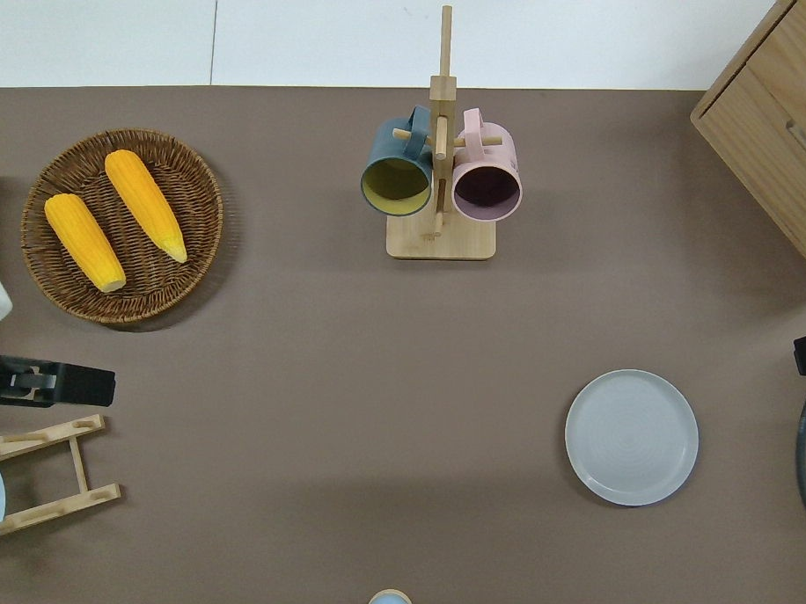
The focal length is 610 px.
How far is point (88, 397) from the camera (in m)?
0.44
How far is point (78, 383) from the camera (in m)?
0.43
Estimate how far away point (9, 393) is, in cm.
41.2
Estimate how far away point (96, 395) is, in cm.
45.9
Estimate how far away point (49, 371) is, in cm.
41.4
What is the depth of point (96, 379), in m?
0.46
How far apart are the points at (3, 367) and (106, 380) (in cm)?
6.9
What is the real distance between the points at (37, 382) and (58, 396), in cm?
1.7
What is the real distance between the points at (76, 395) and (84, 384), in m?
0.01
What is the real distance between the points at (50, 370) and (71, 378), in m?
0.01
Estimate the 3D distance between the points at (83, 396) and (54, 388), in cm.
2.6
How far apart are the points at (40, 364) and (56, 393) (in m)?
0.05
